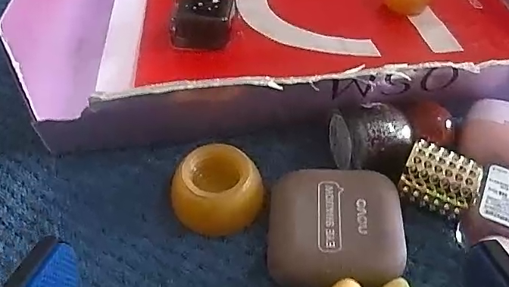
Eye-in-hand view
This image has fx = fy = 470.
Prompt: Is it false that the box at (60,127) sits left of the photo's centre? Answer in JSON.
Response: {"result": "no"}

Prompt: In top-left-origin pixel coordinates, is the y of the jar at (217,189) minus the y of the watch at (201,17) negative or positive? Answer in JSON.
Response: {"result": "positive"}

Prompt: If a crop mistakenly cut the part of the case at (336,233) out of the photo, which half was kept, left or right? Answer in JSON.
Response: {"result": "left"}

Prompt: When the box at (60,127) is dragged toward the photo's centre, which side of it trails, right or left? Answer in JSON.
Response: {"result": "left"}

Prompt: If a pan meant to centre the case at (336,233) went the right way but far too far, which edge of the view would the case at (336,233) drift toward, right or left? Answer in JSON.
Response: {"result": "left"}

